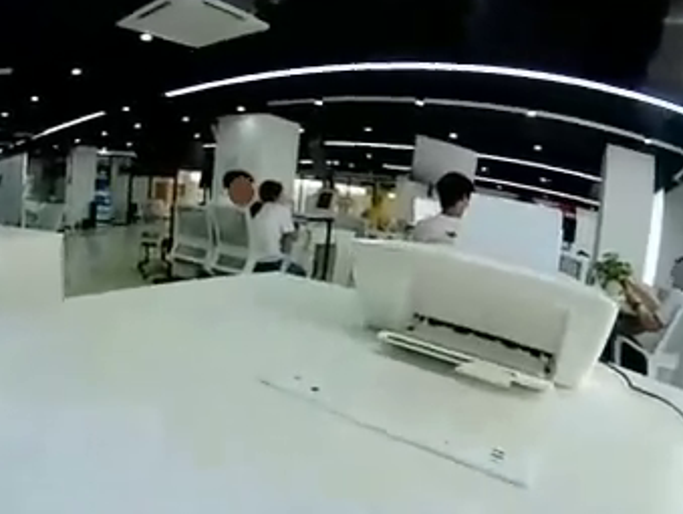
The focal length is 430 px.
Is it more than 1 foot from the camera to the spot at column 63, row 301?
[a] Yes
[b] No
[a] Yes
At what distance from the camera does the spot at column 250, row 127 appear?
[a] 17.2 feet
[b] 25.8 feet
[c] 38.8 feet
[a] 17.2 feet
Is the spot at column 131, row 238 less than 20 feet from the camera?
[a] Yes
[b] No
[a] Yes
